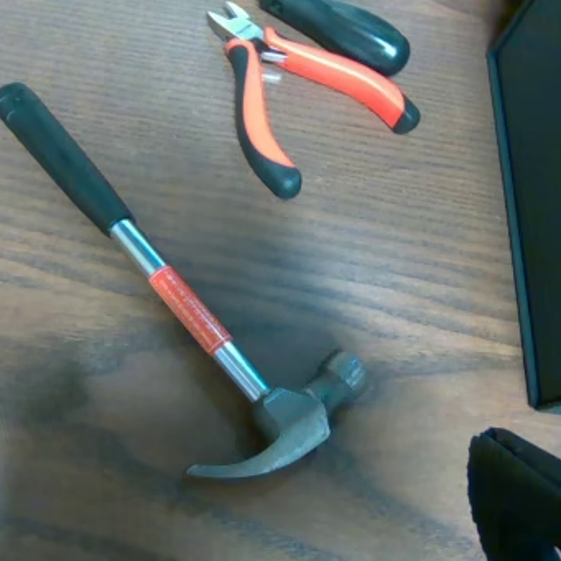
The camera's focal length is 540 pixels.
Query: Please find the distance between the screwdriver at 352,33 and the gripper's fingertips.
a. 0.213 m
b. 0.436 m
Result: a
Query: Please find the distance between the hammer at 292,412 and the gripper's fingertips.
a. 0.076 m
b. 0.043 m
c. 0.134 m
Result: a
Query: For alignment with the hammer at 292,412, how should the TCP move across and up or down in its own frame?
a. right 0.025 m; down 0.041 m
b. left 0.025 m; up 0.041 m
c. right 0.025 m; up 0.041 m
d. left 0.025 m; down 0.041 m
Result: a
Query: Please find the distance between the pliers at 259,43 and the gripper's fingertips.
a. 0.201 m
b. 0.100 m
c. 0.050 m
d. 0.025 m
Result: a
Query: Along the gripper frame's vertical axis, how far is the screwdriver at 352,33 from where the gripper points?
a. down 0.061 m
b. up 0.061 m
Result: b
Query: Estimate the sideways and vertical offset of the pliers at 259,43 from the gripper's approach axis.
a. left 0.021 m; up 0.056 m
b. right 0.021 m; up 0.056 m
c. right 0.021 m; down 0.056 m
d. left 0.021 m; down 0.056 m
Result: b
